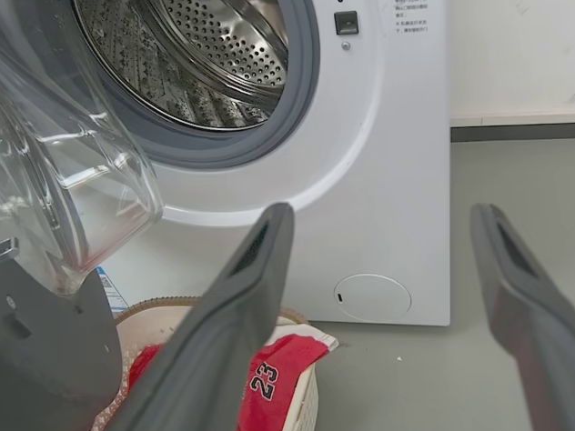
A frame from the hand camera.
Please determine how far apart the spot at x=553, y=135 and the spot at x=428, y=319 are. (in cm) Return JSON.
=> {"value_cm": 66}
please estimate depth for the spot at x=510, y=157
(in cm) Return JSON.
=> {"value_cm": 100}
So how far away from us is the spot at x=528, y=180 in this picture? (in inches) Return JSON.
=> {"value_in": 36}
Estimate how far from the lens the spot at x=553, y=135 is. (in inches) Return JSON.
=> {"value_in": 39}
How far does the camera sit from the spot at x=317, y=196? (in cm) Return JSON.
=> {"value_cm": 56}
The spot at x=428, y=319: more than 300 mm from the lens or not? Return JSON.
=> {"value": true}
